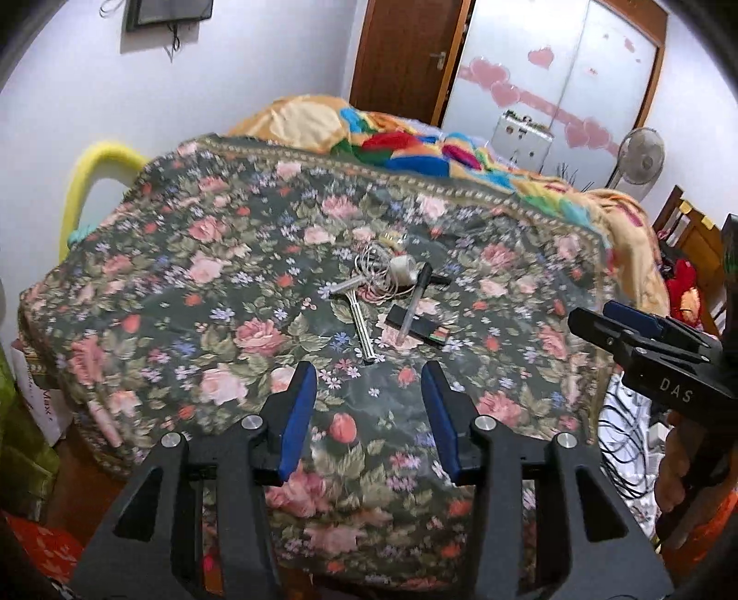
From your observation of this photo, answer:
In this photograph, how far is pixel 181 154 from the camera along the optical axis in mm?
444

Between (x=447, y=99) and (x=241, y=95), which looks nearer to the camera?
(x=241, y=95)

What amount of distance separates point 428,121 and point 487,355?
2.611 metres

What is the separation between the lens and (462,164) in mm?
765

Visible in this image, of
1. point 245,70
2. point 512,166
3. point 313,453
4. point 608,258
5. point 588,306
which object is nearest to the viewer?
point 313,453

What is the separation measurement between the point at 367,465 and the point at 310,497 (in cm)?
5.8

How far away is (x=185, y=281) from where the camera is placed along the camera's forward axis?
31.0cm

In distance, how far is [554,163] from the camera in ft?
5.302

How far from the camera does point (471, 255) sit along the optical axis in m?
0.426

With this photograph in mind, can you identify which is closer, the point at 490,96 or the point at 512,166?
the point at 512,166

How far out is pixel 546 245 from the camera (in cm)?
42.5

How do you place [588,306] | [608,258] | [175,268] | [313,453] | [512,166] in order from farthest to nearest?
[512,166]
[608,258]
[588,306]
[175,268]
[313,453]

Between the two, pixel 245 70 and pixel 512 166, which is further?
pixel 245 70

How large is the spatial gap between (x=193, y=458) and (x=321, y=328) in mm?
239

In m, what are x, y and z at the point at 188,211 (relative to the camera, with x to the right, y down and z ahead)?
(-0.306, -0.146, 0.393)

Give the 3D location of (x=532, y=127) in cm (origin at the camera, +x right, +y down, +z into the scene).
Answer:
(98.4, -103.3, 127.8)

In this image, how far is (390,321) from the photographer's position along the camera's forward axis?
318 mm

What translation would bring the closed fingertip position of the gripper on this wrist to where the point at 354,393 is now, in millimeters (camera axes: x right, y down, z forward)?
(-15, 56, 126)

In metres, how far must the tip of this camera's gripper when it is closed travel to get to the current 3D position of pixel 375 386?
0.144

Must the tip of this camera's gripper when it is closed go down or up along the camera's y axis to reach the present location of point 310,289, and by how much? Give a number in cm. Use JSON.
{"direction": "up", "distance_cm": 4.5}

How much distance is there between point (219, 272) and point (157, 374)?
159 mm

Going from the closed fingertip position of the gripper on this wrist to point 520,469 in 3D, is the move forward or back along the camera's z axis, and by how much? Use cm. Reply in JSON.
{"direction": "back", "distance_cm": 7.3}

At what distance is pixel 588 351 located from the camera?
0.329 m

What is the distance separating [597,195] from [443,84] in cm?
147.3

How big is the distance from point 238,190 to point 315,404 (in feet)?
1.324

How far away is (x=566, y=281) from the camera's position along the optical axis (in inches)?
15.74

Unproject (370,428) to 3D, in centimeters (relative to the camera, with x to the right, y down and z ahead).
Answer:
(0.1, 11.7, 23.5)
